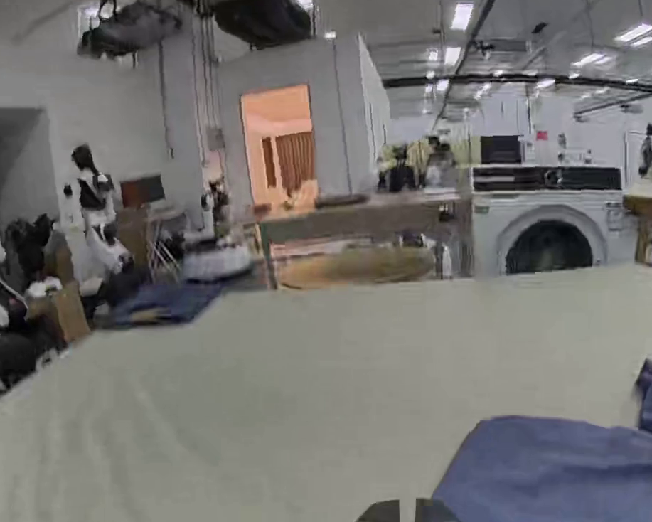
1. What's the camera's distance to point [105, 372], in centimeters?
That's 67.8 centimeters.
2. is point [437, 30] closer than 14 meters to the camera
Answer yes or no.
Yes
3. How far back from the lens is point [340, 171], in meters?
I'd estimate 6.295 meters.
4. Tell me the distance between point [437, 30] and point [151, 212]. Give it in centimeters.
It's about 645.2 centimeters.
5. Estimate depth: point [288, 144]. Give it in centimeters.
I'd estimate 661.3 centimeters.
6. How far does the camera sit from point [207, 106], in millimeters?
It's about 6028 millimeters away.
